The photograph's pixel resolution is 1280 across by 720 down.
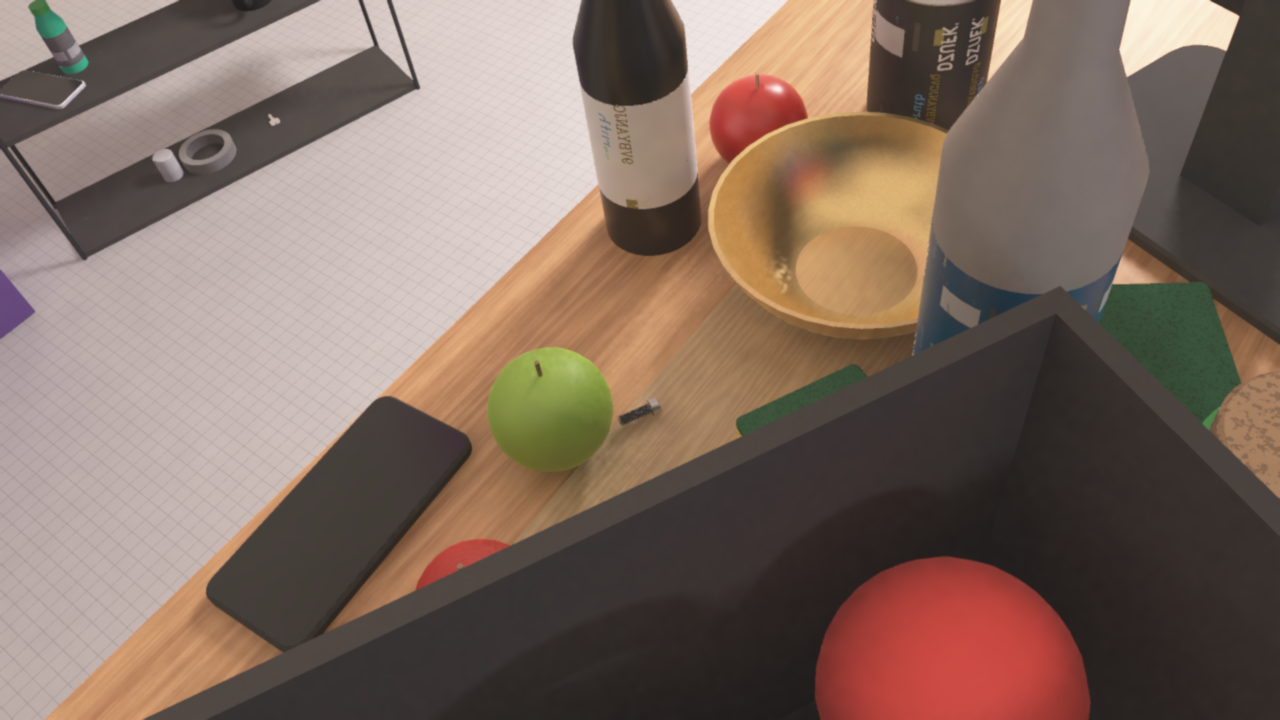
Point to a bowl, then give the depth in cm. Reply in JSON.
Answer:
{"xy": [832, 221], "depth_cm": 66.2}

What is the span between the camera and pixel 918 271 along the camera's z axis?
63.1 centimetres

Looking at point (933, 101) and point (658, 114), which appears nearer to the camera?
point (658, 114)

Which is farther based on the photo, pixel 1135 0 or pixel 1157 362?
pixel 1135 0

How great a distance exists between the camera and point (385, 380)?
1.765 meters

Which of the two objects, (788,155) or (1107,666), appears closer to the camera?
(1107,666)

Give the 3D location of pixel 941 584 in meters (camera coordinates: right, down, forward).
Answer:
(0.089, 0.066, 0.323)

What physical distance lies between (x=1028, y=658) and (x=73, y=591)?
5.245 feet

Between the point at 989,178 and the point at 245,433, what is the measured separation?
5.041 feet

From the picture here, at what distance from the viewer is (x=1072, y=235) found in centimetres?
40.0

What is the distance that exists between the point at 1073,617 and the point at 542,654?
0.200 metres

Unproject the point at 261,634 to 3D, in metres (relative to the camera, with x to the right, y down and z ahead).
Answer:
(-0.184, 0.133, 0.531)

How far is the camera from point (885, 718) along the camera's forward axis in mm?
309

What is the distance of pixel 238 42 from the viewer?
7.874 feet

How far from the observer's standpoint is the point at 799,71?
761 millimetres

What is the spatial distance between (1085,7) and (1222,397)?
26.6 centimetres

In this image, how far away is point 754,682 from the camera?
43.7 cm

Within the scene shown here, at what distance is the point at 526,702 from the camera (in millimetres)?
357
